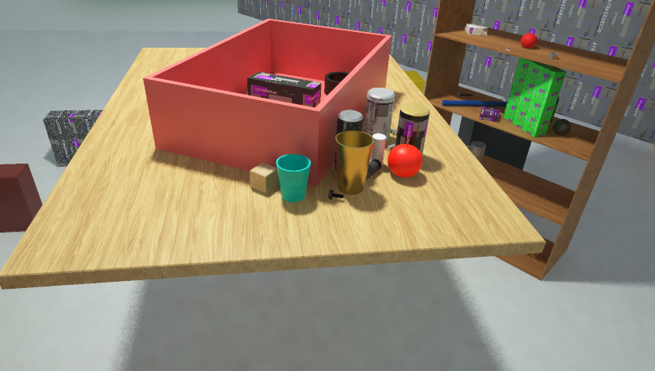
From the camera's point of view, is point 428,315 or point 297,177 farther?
point 428,315

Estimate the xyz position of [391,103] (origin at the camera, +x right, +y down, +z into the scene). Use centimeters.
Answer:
(15.2, -19.4, 109.4)

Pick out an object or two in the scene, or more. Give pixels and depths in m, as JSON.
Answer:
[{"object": "cube", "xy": [264, 178], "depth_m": 0.917}, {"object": "cup", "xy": [293, 178], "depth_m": 0.875}, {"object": "cylinder", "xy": [378, 147], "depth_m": 1.015}]

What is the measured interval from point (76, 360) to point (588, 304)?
2016mm

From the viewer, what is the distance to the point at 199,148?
102.3 centimetres

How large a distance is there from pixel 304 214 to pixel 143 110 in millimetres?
631

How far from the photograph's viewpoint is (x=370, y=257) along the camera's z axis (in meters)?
0.81

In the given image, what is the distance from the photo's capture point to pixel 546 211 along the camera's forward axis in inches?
77.51

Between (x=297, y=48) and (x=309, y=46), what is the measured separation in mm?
42

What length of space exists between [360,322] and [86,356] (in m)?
1.00

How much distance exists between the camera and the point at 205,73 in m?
1.17

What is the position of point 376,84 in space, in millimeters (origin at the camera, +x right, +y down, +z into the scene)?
(136, -283, 1297)

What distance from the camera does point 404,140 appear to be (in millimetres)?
1041

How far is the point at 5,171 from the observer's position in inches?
81.05

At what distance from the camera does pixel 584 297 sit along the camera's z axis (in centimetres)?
198.7

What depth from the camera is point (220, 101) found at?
93.9cm

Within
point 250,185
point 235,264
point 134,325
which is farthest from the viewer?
point 134,325

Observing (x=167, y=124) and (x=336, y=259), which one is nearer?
(x=336, y=259)
